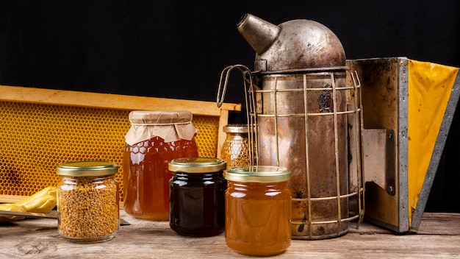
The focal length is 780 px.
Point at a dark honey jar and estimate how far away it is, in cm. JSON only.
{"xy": [197, 196], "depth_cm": 85.3}
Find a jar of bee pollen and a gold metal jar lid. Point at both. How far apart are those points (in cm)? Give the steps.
Jar of bee pollen: at (87, 201), depth ≈ 82.6 cm
Gold metal jar lid: at (258, 174), depth ≈ 78.6 cm
Difference in the image plane ≈ 18.1 cm
Depth difference = 82.6 - 78.6 = 4.0 cm
Total distance = √(difference in the image plane² + depth difference²) = √(18.1² + 4.0²) = 18.5 cm
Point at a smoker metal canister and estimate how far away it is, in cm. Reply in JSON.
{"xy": [303, 118], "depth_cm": 84.4}
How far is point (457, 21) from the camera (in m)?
1.027
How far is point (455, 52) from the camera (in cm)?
103.3
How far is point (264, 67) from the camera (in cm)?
85.9
